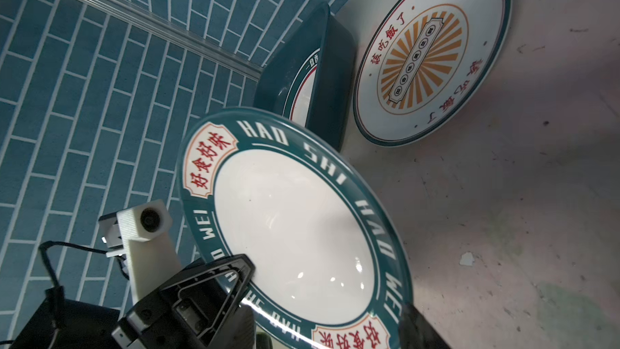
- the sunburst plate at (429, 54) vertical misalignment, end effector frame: 9.2 centimetres up
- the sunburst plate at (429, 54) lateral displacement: 12.0 centimetres right
